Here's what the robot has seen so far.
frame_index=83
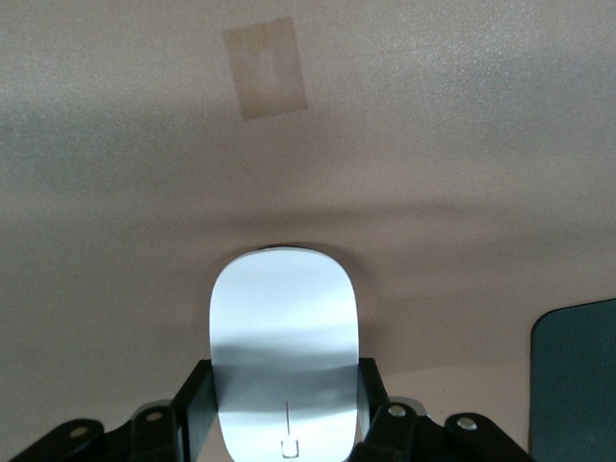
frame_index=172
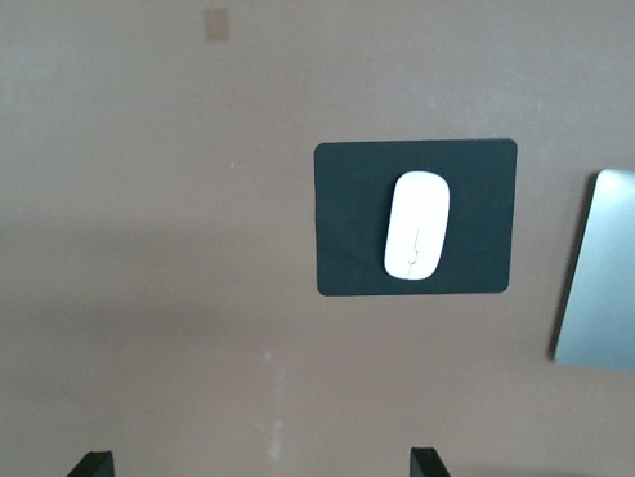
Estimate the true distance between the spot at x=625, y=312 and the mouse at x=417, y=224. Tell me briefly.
About 25.1 cm apart.
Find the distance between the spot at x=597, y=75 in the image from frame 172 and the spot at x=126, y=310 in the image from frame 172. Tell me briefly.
About 54.8 cm apart.
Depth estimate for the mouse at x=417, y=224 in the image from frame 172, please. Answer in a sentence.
It's roughly 51.7 cm from the lens.
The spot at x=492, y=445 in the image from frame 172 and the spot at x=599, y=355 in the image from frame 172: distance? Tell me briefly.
approx 15.7 cm
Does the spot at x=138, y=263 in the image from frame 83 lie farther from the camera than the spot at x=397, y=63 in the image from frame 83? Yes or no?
yes
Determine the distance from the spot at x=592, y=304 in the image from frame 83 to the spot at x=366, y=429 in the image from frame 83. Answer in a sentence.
My estimate is 11.8 cm.
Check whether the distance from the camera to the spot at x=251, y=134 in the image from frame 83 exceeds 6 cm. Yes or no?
yes
